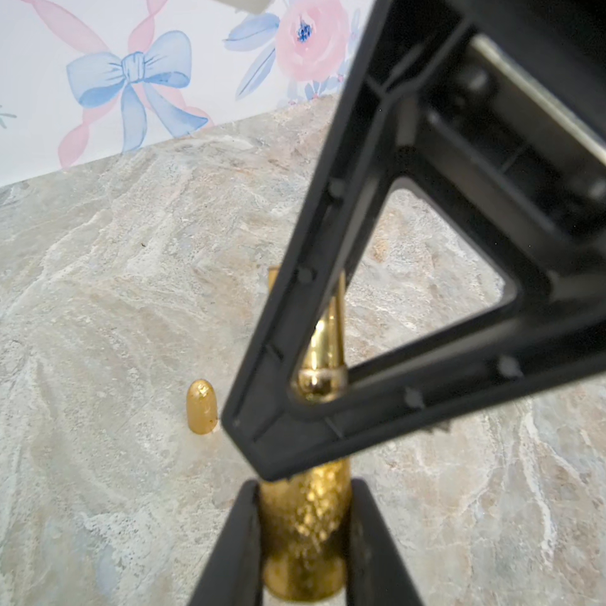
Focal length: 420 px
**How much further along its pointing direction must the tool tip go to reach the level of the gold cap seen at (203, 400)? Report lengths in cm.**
12.9

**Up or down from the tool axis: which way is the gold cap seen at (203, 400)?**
down

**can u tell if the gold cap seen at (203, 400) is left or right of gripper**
left

